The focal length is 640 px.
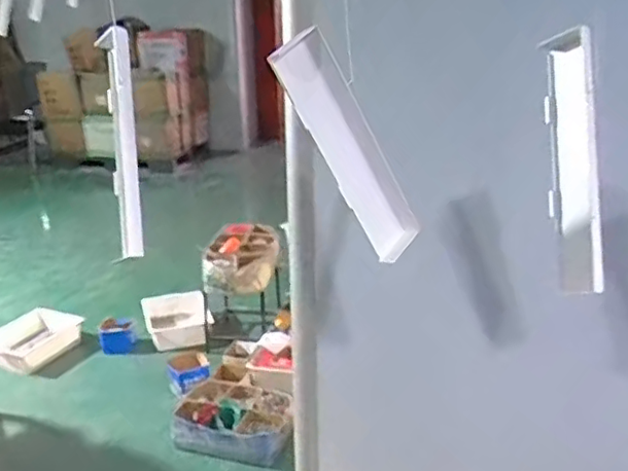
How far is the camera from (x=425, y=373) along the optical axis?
5.820 ft

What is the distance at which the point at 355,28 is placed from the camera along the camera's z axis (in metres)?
1.79

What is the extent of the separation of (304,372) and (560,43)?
3.779 ft

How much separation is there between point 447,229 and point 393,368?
0.53 metres

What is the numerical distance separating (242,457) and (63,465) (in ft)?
2.00

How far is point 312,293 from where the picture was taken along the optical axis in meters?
1.59

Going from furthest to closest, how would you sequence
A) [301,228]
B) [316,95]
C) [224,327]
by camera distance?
1. [224,327]
2. [301,228]
3. [316,95]

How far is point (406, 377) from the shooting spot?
1.81 metres

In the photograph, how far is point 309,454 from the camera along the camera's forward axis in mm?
1682

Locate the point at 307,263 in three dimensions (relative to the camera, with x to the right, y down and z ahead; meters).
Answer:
(-0.016, 0.067, 1.535)

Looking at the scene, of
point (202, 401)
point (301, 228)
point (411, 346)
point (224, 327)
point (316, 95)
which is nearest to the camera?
point (316, 95)

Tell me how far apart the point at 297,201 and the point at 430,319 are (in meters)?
0.47

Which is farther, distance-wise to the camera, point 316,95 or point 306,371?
point 306,371

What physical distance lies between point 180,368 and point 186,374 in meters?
0.03

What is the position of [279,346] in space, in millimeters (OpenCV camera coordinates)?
(-142, 456, 2657)

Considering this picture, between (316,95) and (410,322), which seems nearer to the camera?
(316,95)

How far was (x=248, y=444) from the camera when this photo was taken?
2092 millimetres

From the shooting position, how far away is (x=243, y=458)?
2105mm

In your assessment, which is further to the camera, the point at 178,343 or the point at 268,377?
the point at 178,343

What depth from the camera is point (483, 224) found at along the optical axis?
4.408ft

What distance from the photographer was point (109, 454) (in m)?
2.20

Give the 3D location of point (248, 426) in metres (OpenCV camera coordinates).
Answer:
(-0.219, 0.640, 2.160)

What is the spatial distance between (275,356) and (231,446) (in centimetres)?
49.9
